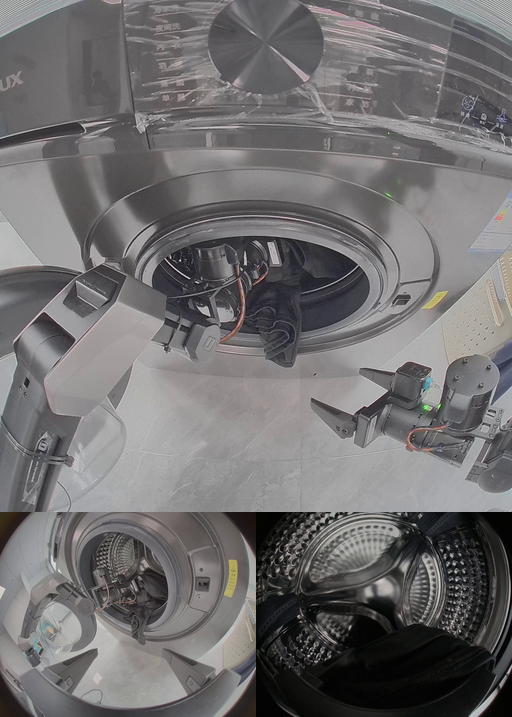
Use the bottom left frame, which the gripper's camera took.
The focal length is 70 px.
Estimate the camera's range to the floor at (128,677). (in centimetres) ~36.3 centimetres.
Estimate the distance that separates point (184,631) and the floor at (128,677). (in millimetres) ~463 millimetres.
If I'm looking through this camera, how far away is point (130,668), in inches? ~16.0 inches.
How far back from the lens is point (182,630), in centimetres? ~14.1 centimetres.
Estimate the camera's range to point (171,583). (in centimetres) ~9.0 centimetres.
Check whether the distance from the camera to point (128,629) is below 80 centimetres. Yes.
